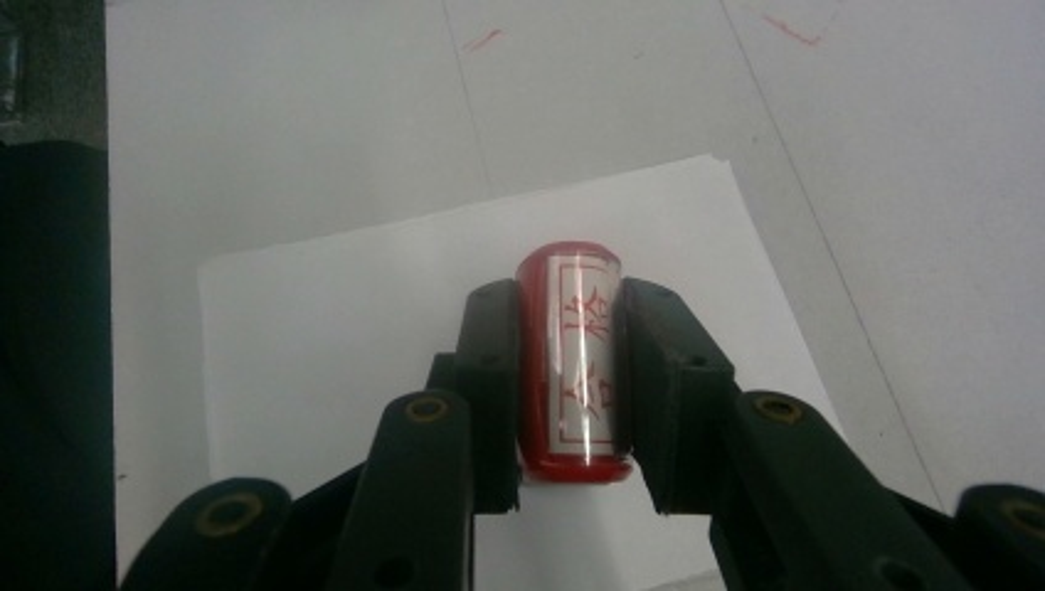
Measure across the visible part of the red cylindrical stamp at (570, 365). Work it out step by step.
Real size ≈ 4.5 cm
Edges: (565, 242), (576, 480)
Apparent size = √((576 − 565)² + (480 − 242)²) = 238 px
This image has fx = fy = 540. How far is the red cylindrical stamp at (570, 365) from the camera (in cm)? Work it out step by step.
Depth = focal length × real size ÷ apparent size = 540 × 4.5 ÷ 238 = 10.2 cm
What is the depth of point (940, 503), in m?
0.135
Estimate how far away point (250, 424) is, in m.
0.133
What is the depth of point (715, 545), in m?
0.075
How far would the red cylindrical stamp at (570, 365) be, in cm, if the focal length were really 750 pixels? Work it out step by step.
Depth = focal length × real size ÷ apparent size = 750 × 4.5 ÷ 238 = 14.2 cm
